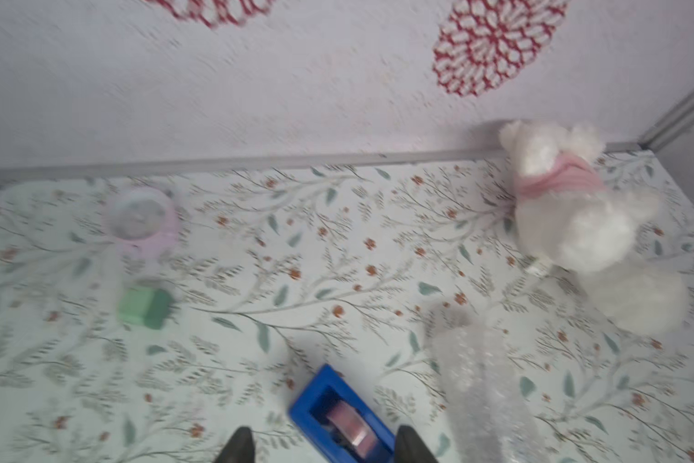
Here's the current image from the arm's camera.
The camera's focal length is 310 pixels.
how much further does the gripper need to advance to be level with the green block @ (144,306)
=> Around 22.7 cm forward.
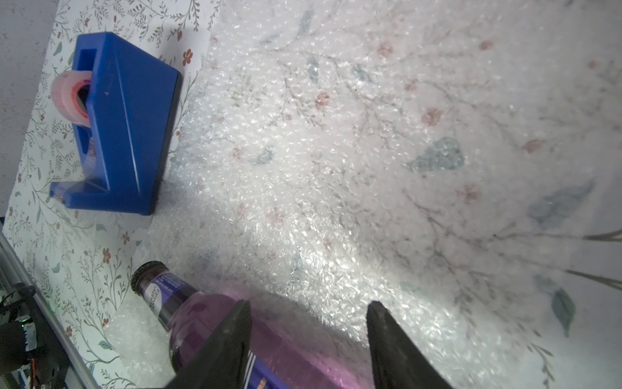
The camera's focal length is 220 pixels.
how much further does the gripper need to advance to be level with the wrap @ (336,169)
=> Around 9.0 cm forward.
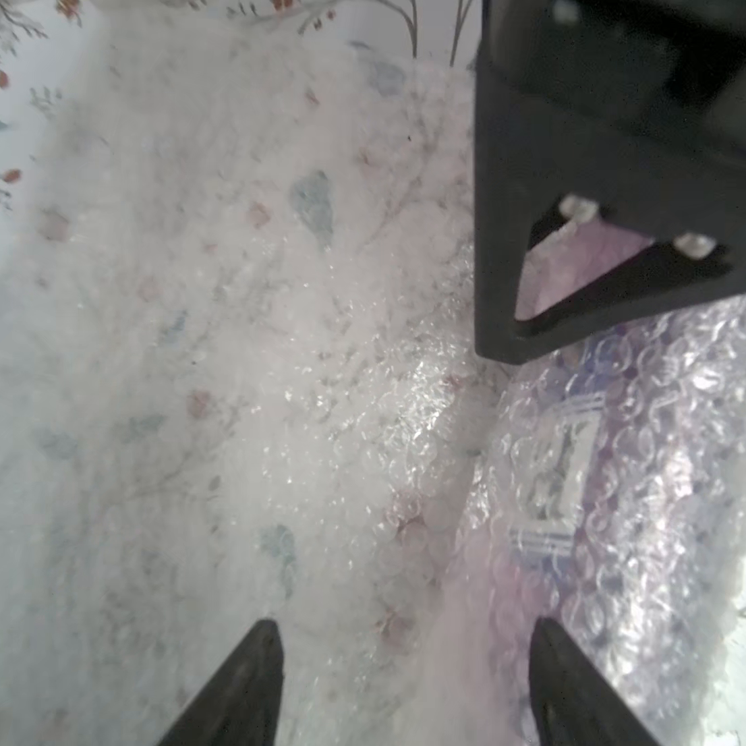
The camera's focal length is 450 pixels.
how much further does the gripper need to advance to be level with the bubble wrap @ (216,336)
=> Around 10.8 cm forward.
